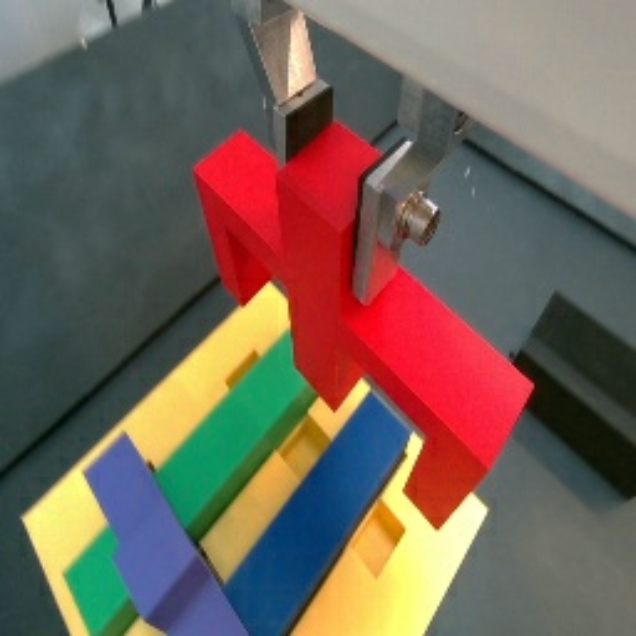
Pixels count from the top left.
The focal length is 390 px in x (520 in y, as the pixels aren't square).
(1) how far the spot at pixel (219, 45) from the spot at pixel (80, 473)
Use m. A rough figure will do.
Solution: about 0.35 meters
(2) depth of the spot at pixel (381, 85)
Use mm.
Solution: about 547 millimeters
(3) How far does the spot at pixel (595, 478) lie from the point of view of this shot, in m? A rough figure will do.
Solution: about 0.33 meters
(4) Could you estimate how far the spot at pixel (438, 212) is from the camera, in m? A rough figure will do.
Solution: about 0.11 meters
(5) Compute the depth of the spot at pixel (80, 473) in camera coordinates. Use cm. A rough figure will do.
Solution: about 28 centimeters
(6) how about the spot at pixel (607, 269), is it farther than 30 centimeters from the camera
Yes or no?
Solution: yes
